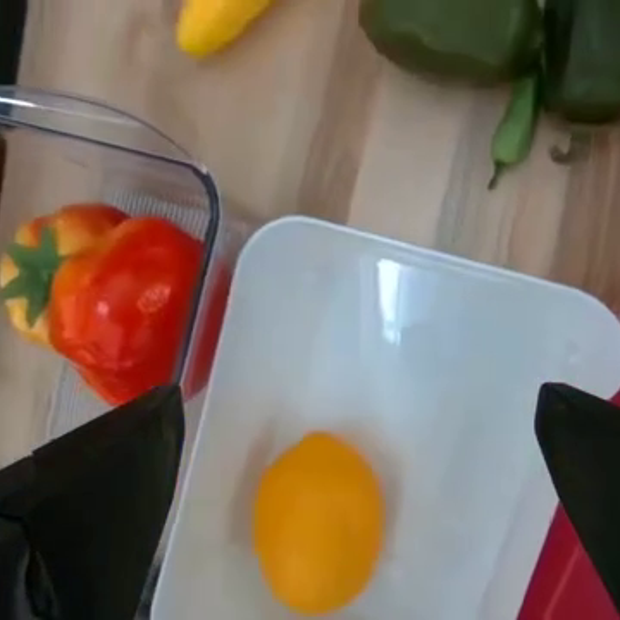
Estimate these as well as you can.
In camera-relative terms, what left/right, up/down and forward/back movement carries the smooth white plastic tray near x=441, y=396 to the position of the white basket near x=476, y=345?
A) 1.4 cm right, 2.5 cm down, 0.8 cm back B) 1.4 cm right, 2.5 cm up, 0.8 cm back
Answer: B)
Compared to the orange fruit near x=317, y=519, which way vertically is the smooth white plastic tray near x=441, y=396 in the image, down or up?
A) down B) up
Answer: B)
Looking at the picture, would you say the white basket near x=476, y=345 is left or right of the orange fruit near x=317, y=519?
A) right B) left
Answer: A)
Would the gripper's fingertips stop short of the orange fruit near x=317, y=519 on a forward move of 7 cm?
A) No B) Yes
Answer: B)
